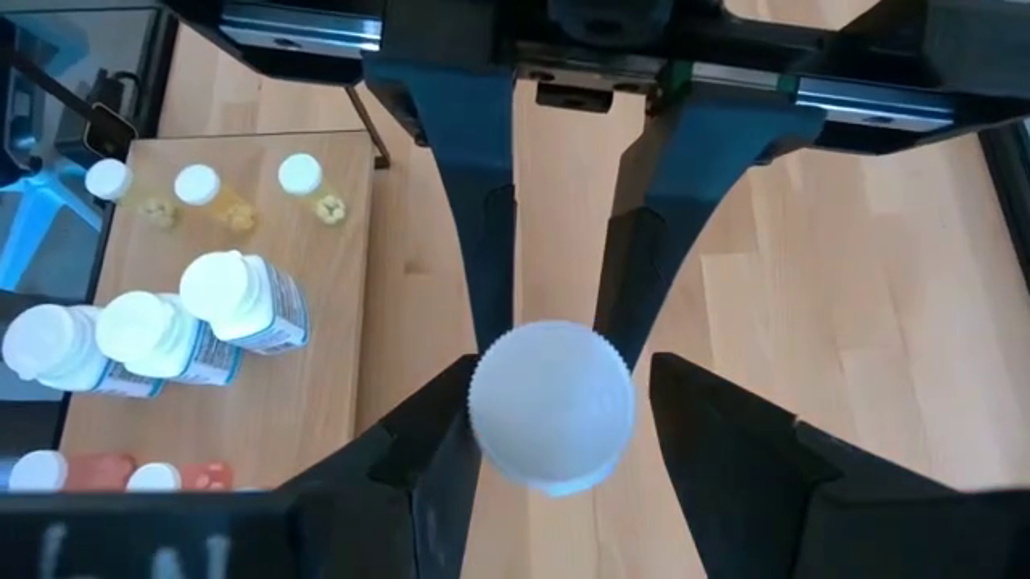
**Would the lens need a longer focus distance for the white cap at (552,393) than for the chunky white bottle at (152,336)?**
No.

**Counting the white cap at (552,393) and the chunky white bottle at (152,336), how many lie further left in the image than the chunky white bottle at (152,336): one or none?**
None.

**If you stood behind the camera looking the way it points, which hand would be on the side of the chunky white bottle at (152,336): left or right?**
Left.

